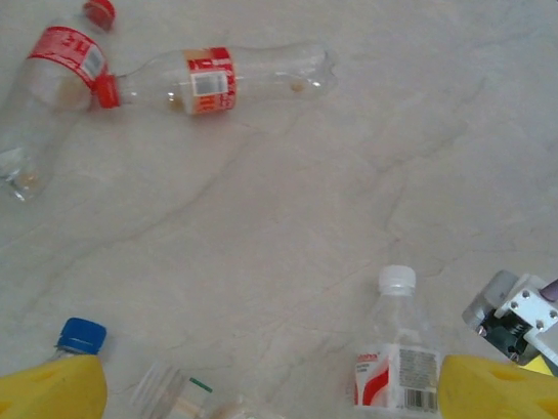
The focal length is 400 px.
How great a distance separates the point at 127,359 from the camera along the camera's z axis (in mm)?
315

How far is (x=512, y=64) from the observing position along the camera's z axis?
0.587 m

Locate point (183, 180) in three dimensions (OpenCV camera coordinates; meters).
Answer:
(-0.093, -0.028, 0.392)

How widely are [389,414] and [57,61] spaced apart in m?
0.396

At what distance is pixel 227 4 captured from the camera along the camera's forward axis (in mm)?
507

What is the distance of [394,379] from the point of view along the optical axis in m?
0.297

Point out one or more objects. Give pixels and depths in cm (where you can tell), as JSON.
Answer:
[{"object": "white-capped bottle", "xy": [397, 367], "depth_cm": 30.1}, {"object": "long clear bottle", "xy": [224, 77]}, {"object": "blue-capped bottle", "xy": [81, 336], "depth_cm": 27.9}, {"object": "crumpled red-label bottle", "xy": [34, 91], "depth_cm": 33.8}]

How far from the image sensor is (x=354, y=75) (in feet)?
1.655

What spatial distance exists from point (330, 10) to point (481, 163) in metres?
0.279

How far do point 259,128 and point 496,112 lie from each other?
1.060ft

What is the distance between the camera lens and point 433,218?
0.441m

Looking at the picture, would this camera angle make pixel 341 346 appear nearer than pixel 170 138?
Yes

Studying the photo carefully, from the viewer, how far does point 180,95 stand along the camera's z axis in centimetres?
39.1

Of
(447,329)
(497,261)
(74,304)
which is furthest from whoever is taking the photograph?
(497,261)

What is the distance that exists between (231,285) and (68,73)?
23.7 cm

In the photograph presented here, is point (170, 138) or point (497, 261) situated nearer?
point (170, 138)

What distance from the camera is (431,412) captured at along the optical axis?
291 mm

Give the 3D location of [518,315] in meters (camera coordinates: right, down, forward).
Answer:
(0.122, 0.054, 0.204)
